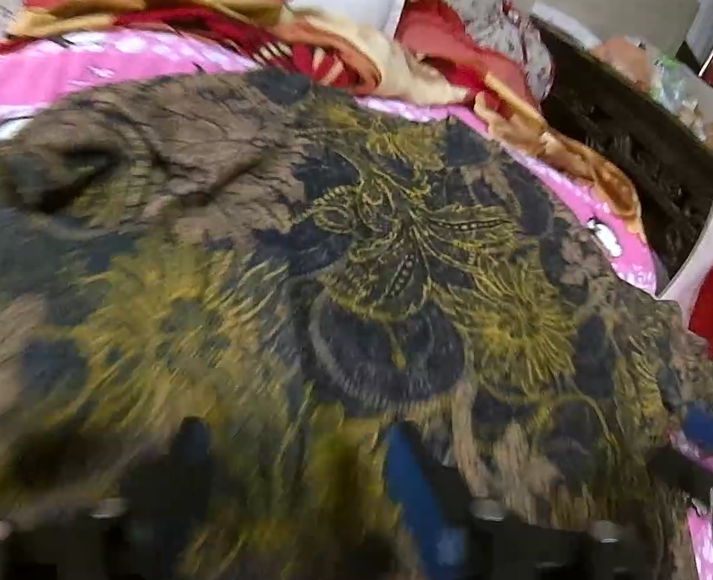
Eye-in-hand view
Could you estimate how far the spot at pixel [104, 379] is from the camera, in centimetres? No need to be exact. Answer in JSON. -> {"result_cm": 11}
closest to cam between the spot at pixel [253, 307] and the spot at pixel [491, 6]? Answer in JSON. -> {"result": "spot at pixel [253, 307]"}
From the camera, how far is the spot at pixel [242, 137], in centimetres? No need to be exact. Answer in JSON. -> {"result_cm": 19}
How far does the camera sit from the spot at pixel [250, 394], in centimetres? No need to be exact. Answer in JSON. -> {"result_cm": 14}
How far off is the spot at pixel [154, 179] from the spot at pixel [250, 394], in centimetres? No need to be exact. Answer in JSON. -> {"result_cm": 10}
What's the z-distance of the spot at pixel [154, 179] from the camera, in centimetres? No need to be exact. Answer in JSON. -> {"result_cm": 16}
